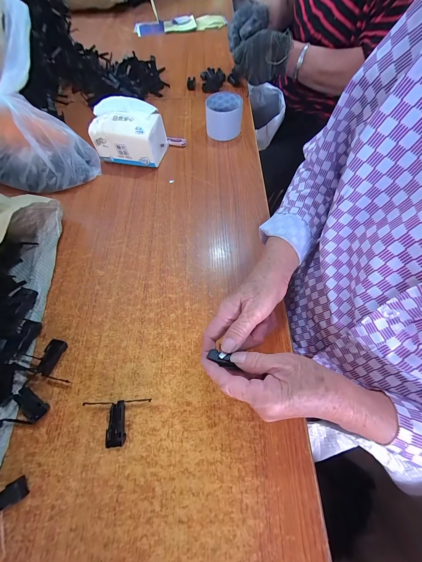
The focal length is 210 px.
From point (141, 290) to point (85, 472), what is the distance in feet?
0.780

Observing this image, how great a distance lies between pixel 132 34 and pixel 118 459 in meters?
1.280

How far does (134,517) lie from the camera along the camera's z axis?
0.234 meters

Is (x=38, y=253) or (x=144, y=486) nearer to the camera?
(x=144, y=486)

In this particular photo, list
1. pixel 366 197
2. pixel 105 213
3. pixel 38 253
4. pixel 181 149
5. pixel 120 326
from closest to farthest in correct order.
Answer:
pixel 366 197 → pixel 120 326 → pixel 38 253 → pixel 105 213 → pixel 181 149

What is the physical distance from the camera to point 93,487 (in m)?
0.246

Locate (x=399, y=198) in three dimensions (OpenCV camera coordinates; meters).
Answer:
(0.170, -0.075, 0.191)

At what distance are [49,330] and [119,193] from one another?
0.947 feet

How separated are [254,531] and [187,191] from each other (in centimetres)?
51.5

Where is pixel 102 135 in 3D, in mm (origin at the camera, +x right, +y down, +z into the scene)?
(-216, -290, 421)

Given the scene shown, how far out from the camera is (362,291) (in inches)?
8.85

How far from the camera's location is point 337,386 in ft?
0.651

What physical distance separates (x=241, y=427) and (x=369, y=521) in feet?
1.905

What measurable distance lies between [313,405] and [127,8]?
1.492 meters

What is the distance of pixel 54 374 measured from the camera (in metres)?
0.297

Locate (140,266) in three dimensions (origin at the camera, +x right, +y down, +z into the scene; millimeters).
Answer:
(-123, -25, 372)

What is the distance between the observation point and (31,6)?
50.8 centimetres

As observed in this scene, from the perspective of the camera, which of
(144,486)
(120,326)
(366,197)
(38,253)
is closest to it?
(366,197)

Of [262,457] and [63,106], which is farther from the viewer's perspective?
[63,106]

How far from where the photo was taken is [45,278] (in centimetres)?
35.8

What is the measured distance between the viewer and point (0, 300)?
0.300 meters

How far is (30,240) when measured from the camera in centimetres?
38.6

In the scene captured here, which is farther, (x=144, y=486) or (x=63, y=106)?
(x=63, y=106)
